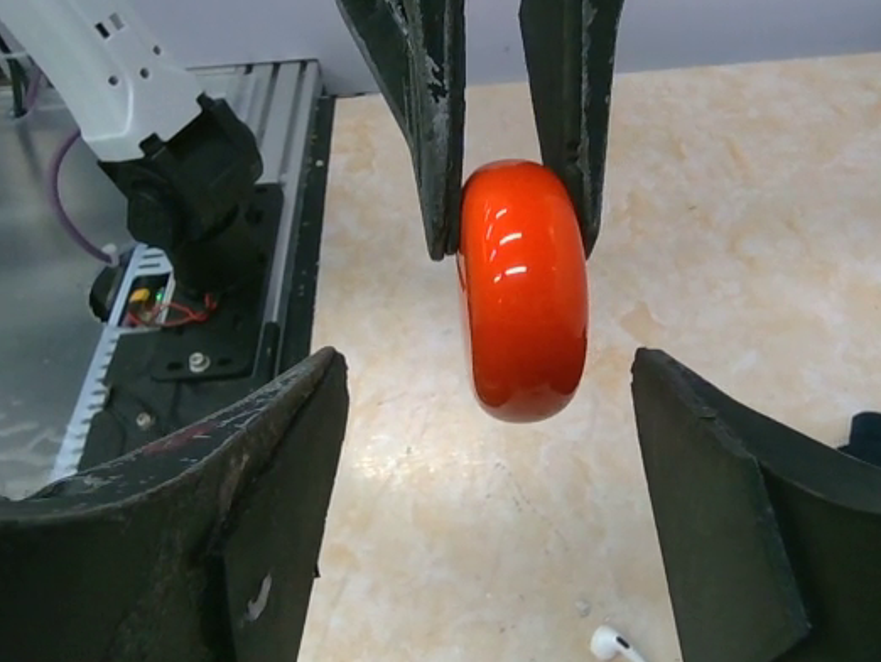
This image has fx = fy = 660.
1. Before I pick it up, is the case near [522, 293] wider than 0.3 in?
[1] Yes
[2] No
[1]
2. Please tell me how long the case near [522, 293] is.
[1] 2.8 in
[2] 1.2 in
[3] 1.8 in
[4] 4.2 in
[3]
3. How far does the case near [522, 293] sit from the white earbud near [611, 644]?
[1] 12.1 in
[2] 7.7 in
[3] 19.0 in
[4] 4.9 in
[1]
